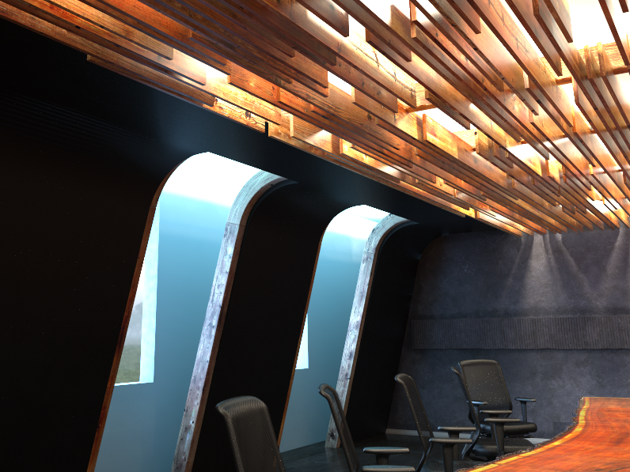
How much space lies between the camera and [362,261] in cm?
1017

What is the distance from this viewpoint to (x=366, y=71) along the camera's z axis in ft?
12.3

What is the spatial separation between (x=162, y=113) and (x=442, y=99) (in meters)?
1.92

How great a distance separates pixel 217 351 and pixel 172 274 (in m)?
1.21

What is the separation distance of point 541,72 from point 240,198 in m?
3.90

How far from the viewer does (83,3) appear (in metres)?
2.98

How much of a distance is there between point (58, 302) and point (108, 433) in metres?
2.19

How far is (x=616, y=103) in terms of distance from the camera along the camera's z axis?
172 inches

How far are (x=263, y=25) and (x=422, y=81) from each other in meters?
1.16

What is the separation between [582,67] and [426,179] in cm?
248

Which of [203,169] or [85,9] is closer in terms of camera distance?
[85,9]

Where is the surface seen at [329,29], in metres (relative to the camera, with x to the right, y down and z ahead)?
(0.08, -1.03, 3.40)

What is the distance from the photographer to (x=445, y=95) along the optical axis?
4.23 metres

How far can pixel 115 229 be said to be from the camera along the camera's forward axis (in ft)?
18.9

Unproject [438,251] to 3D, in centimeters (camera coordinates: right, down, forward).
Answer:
(199, 23, 1136)

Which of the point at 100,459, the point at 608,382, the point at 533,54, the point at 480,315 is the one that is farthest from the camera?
the point at 480,315

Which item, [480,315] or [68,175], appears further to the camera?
[480,315]

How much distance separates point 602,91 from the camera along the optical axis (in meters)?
4.25

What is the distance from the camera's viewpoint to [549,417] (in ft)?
33.8

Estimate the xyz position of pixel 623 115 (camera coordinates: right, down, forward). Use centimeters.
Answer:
(204, -80, 461)

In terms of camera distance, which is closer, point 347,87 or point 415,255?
point 347,87

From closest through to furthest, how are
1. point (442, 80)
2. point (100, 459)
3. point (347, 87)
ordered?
point (442, 80), point (347, 87), point (100, 459)

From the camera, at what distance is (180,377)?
806cm
